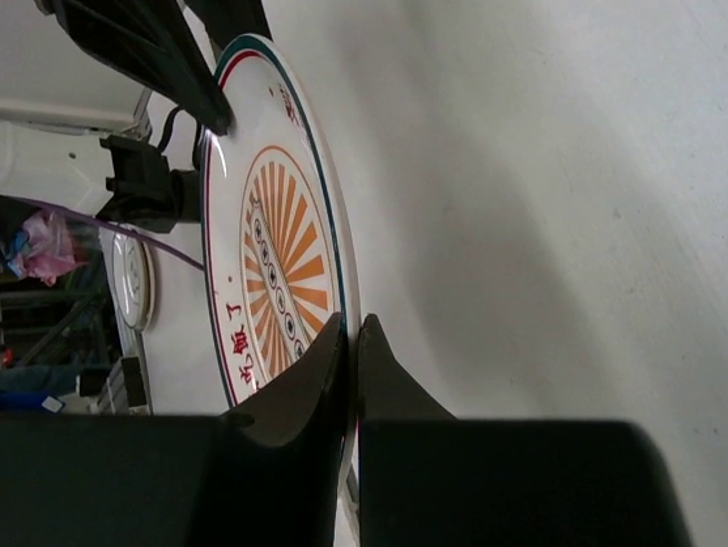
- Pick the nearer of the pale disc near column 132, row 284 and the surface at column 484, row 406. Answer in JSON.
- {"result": "surface at column 484, row 406"}
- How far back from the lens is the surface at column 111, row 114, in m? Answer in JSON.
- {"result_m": 0.877}
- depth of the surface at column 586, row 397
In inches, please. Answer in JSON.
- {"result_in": 11.3}
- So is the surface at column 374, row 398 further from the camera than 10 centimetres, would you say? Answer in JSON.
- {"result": false}
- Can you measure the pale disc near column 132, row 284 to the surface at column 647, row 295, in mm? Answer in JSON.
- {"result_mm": 804}
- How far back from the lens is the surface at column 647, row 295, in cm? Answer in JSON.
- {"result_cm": 26.0}
